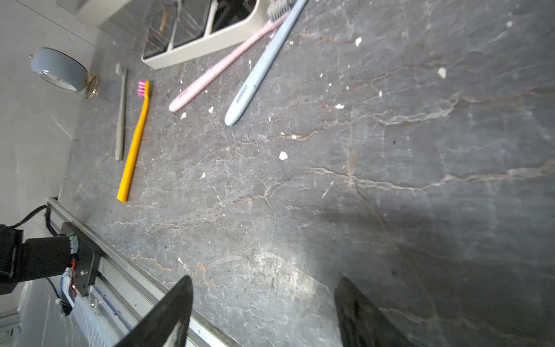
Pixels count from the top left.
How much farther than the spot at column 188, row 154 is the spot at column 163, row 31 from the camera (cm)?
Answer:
4.1 centimetres
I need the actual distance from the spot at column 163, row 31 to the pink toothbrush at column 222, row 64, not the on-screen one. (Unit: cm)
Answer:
13.3 centimetres
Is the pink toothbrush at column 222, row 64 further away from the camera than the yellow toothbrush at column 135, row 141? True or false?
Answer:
False
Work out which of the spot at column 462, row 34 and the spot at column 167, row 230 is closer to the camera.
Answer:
The spot at column 462, row 34
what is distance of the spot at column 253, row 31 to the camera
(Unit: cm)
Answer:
19.7 centimetres
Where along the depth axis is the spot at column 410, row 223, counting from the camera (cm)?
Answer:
11.4 centimetres
